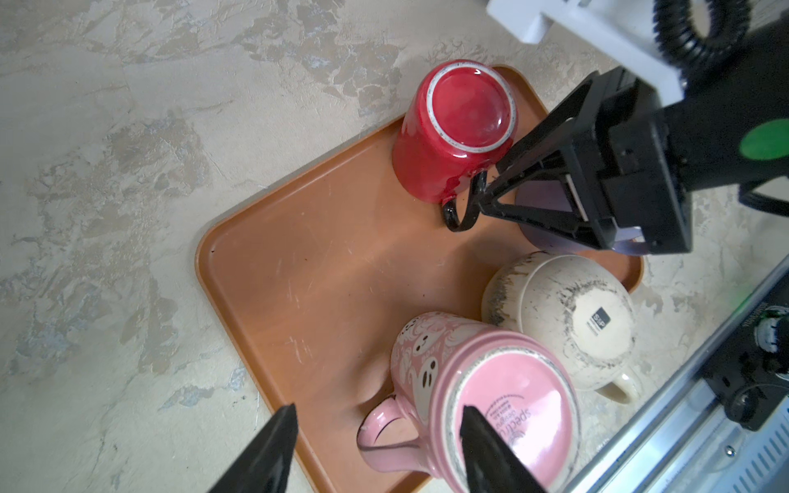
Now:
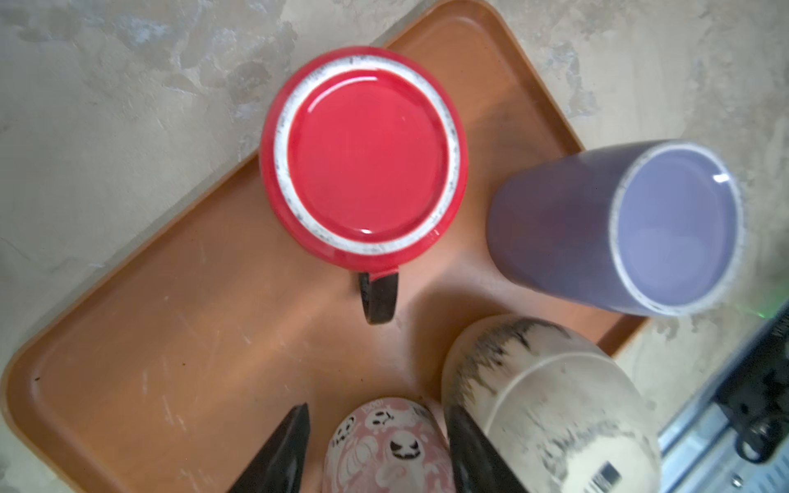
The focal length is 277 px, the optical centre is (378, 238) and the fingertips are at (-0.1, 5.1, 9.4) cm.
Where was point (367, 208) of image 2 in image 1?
[467, 132]
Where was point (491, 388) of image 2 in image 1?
[524, 273]
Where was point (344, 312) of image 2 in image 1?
[416, 244]
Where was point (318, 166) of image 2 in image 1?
[443, 111]
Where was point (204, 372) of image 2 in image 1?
[318, 267]
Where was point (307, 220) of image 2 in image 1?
[438, 129]
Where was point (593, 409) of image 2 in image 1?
[590, 274]
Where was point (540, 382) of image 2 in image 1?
[556, 264]
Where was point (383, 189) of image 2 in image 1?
[475, 127]
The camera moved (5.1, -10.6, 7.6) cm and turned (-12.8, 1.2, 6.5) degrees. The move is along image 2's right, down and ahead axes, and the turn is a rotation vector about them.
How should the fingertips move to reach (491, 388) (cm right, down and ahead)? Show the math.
Match in image 1: (524, 273)
Lens distortion: small
Without the rotation = (524, 273) rotated by (12.8, -1.2, -6.5) degrees = (517, 195)
Shift in y = 195 - 388 = -193 px
Pixels from centre = 195 - 238 = -43 px
Depth = (focal length * move down - pixels from centre * move ahead) / shift = (277 * (-10.6) - (-43) * 7.6) / (-193) = (-2936.2 - (-326.8)) / (-193) = -2609.4 / (-193) = 13.5 cm
Right of the camera: about 5.5 cm
Down from the camera: about 6.9 cm
Offset = (right, down, depth) - fingertips = (5.5, 6.9, 13.5) - (-0.1, 5.1, 9.4) = (5.6, 1.8, 4.1) cm
Between the fingers? no
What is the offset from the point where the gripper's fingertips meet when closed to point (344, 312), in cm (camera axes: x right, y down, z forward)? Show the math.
Match in image 1: (416, 244)
Lens distortion: small
Without the rotation = (416, 244) rotated by (12.8, -1.2, -6.5) degrees = (408, 177)
Shift in y = 177 - 312 = -135 px
Pixels from centre = 177 - 238 = -61 px
Depth = (focal length * move down - pixels from centre * move ahead) / shift = (277 * (-10.6) - (-61) * 7.6) / (-135) = (-2936.2 - (-463.6)) / (-135) = -2472.6 / (-135) = 18.3 cm
Right of the camera: about -2.3 cm
Down from the camera: about 4.6 cm
Offset = (right, down, depth) - fingertips = (-2.3, 4.6, 18.3) - (-0.1, 5.1, 9.4) = (-2.2, -0.5, 8.9) cm
Between the fingers? no
